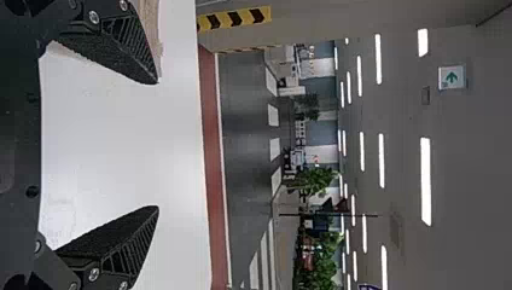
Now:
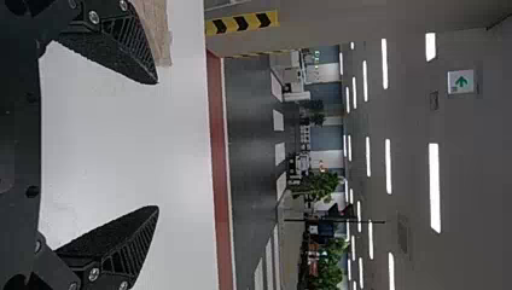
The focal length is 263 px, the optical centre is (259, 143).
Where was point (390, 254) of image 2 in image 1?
[383, 247]
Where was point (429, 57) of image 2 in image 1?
[421, 53]
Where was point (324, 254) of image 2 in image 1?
[318, 248]
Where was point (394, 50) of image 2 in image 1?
[386, 45]
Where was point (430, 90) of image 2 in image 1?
[422, 85]
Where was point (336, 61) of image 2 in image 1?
[331, 56]
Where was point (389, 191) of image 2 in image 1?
[382, 185]
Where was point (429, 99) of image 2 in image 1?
[421, 95]
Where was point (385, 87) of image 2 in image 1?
[379, 82]
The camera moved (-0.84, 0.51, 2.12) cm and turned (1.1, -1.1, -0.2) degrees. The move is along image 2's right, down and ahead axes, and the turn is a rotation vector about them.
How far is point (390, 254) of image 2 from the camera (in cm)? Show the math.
Same point in image 1: (383, 247)
Lens distortion: small
Without the rotation = (383, 247) rotated by (-1.1, 1.1, 0.2) degrees = (390, 254)
Disparity in x = 390 - 390 = 0 px, too small to triangulate
Estimated depth: about 614.0 cm
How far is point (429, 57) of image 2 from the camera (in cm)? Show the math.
Same point in image 1: (421, 53)
Lens distortion: small
Without the rotation = (421, 53) rotated by (-1.1, 1.1, 0.2) degrees = (427, 58)
Disparity in x = 427 - 429 = -2 px, too small to triangulate
Estimated depth: about 365.0 cm
